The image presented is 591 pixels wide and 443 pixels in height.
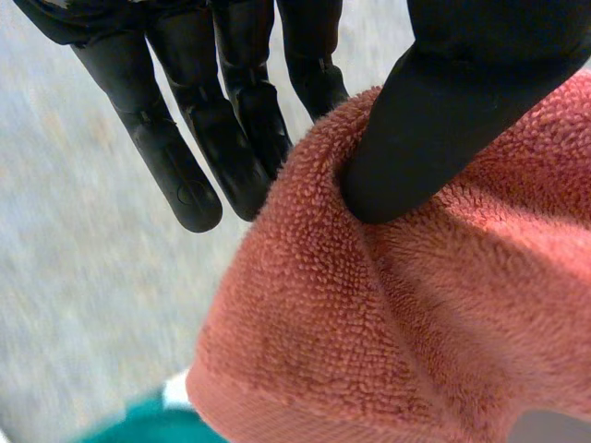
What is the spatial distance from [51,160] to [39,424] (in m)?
0.401

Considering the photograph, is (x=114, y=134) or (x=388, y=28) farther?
(x=388, y=28)

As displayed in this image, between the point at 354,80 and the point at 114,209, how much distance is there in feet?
1.539

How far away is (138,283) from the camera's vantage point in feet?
1.893

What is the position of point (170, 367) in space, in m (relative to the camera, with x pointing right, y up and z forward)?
(-0.207, -0.235, 0.592)

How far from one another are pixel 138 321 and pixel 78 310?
91 mm

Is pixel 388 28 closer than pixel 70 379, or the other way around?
pixel 70 379

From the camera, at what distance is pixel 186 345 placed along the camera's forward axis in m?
0.597

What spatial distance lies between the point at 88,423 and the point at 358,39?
79.4 centimetres

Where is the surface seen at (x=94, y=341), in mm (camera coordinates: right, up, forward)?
(-316, -184, 563)

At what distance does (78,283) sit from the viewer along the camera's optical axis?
1.821 feet

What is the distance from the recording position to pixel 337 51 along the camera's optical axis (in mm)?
653

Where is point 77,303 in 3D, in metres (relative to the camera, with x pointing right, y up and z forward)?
(-0.338, -0.121, 0.555)

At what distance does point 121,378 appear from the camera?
573 mm

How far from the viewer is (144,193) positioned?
0.576 meters

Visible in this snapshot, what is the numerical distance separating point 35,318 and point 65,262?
0.094m

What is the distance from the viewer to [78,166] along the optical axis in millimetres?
551

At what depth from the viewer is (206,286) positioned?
1.981ft

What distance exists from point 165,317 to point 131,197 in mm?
202

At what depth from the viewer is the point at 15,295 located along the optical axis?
0.534m

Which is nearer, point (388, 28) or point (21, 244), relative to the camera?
point (21, 244)
